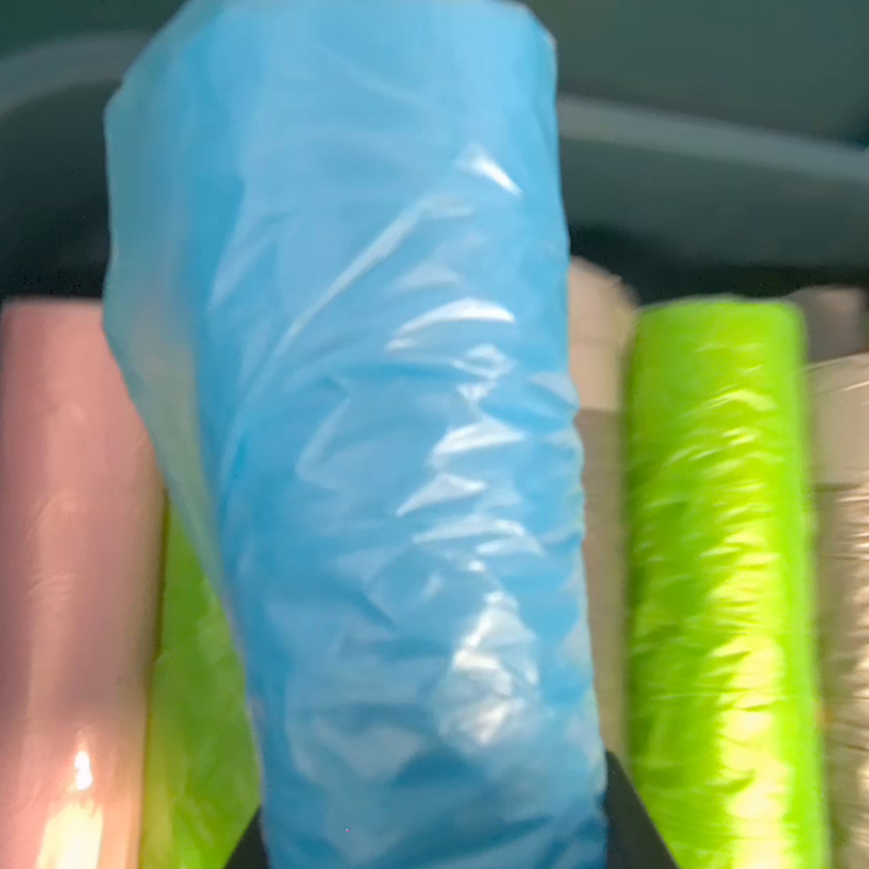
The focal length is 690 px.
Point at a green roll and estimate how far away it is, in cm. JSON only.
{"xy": [721, 474], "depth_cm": 14.6}
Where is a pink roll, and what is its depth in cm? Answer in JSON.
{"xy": [47, 861], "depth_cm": 14.5}
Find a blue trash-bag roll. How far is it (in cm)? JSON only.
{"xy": [336, 281], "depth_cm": 6.2}
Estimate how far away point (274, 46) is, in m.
0.065
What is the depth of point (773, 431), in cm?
15.0
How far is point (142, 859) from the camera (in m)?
0.151
